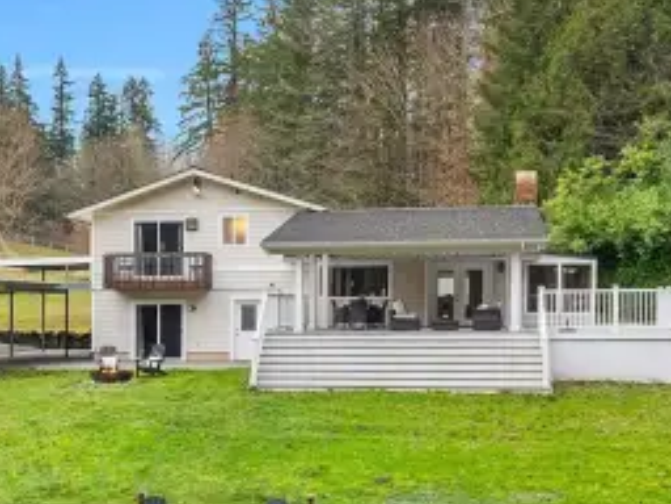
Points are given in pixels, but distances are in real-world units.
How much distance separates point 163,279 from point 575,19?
18.0 metres

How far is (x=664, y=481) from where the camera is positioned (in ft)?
62.2

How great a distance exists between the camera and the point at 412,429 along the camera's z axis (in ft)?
73.0

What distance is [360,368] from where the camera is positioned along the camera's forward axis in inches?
1028

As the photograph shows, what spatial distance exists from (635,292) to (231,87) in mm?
49177

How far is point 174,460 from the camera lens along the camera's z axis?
66.3 ft

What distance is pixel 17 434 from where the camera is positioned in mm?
21678

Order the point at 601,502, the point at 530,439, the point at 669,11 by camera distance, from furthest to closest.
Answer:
1. the point at 669,11
2. the point at 530,439
3. the point at 601,502

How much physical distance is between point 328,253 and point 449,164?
2072 cm

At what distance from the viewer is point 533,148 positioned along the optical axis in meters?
41.8

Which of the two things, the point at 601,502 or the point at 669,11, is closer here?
the point at 601,502

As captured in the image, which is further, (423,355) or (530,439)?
(423,355)

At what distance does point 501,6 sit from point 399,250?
20060mm

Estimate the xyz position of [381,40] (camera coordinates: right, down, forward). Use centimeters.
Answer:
(189, -914, 5360)

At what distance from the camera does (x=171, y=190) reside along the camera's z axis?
33222mm

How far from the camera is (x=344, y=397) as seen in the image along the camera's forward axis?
2455cm

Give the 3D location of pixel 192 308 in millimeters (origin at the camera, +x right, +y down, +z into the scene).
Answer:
(-4022, 1582, 33227)

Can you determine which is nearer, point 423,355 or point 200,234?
point 423,355

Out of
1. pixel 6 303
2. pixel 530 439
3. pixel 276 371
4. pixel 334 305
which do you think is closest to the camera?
pixel 530 439

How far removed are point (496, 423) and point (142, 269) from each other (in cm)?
1337

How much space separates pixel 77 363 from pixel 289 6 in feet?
106

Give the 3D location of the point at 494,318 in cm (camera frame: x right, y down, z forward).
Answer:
(377, 164, 2915)

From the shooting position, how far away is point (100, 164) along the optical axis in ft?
246
